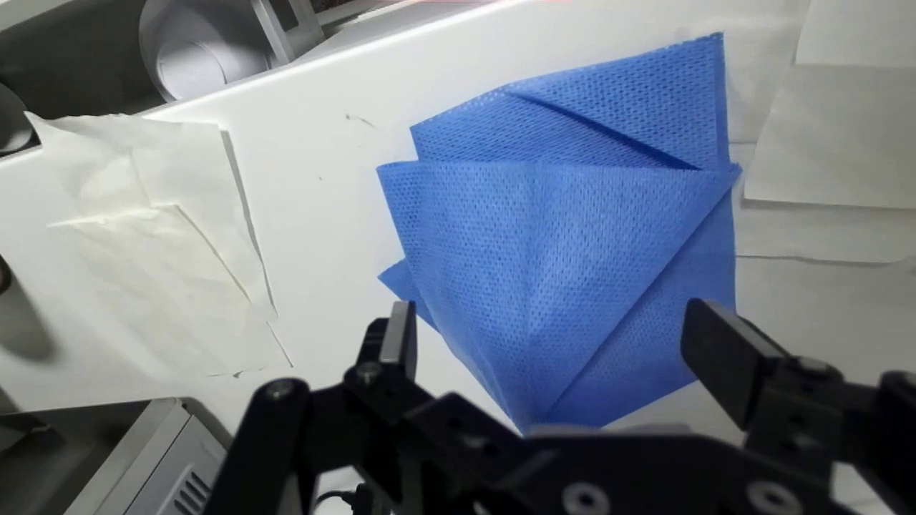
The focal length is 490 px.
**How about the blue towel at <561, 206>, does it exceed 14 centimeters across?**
Yes.

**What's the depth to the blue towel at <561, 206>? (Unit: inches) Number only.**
11.7

